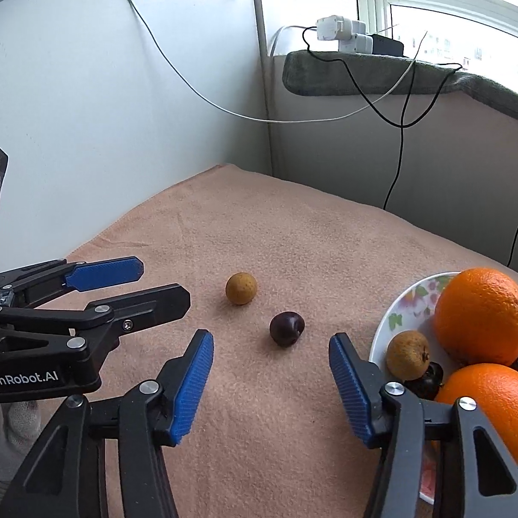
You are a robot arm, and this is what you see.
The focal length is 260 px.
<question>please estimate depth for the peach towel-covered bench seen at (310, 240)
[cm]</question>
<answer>26.4 centimeters</answer>
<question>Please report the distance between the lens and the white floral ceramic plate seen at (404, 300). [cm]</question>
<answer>16.5 centimeters</answer>
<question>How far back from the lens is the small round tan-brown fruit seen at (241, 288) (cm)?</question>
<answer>20.7 centimeters</answer>
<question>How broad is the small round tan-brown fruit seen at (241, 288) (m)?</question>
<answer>0.026 meters</answer>
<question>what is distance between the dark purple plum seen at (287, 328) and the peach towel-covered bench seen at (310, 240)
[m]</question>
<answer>0.116 meters</answer>
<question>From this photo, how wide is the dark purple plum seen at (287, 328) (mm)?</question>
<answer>22 millimeters</answer>
